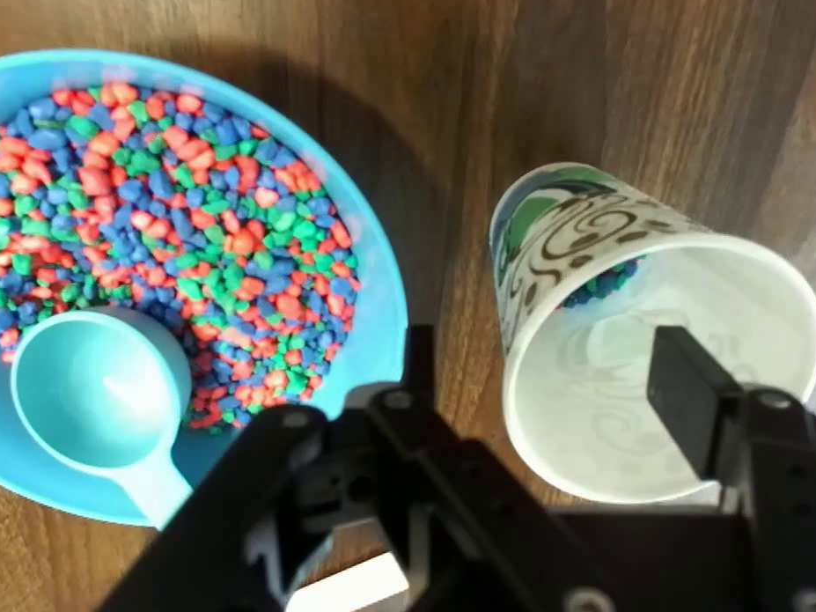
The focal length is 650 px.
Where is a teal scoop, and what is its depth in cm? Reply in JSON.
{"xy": [104, 392], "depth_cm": 24.9}
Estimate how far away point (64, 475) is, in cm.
24.6
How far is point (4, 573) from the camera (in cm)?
35.1
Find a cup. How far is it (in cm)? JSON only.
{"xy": [561, 243], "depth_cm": 18.6}
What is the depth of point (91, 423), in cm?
24.7
